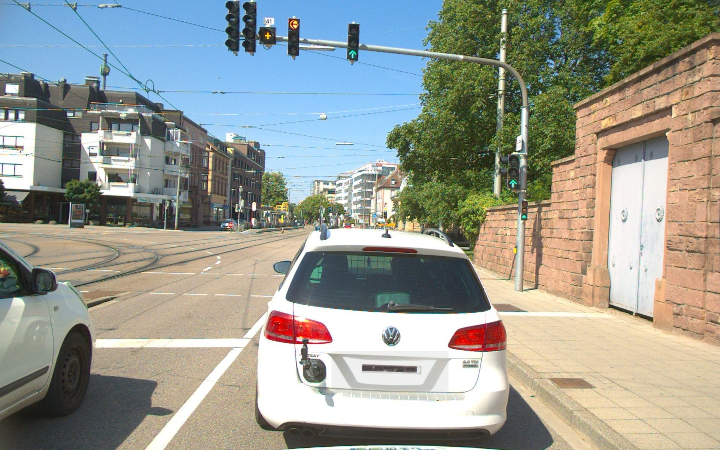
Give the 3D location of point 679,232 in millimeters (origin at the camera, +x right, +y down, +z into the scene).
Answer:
(4494, 148, 8685)

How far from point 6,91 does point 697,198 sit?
243ft

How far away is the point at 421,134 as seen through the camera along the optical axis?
86.1 ft

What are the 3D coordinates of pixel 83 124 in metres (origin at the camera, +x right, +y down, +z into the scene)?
(-32.49, -10.61, 69.66)

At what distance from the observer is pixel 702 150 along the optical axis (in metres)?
8.18

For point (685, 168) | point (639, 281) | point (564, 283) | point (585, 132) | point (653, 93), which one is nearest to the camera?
point (685, 168)

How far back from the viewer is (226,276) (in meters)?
15.8

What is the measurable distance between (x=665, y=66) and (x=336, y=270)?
7.73m

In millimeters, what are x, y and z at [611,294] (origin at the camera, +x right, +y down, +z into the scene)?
(4618, 1314, 11388)

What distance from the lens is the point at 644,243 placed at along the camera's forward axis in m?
10.3

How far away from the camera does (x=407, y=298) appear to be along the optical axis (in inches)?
145

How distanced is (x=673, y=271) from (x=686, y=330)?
842mm

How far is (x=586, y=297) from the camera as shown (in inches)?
466

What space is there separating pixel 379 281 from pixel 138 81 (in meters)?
16.5

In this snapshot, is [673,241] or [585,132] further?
[585,132]

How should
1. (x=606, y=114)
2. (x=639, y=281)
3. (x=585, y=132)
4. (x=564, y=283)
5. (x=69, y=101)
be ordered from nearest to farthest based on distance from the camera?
(x=639, y=281) < (x=606, y=114) < (x=585, y=132) < (x=564, y=283) < (x=69, y=101)

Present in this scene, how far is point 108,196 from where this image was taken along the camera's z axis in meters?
69.7

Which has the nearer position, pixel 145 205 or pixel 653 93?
pixel 653 93

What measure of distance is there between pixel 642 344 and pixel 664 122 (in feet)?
12.0

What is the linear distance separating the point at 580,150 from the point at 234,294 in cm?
761

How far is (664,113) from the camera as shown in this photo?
30.8ft

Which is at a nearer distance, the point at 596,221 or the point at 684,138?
the point at 684,138

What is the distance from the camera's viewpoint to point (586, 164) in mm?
12162
